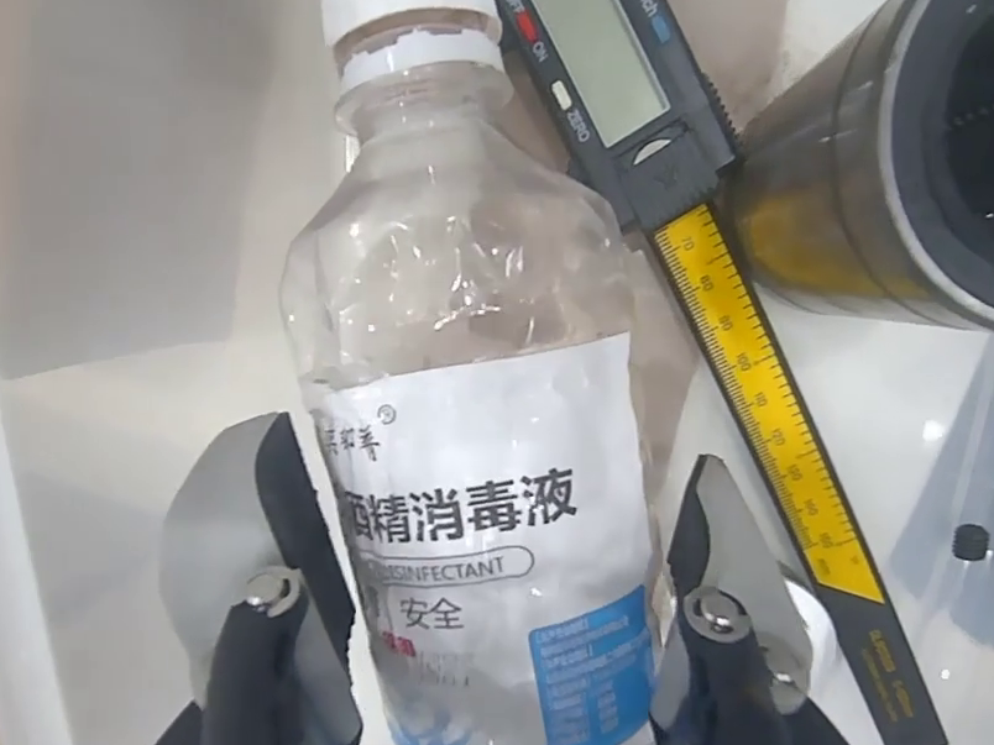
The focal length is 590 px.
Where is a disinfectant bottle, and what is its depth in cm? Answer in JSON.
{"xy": [455, 272], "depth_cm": 8.6}
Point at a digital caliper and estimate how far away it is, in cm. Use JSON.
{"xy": [652, 187], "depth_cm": 12.1}
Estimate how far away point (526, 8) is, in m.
0.114
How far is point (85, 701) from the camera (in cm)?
20.6
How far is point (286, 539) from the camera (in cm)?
9.9
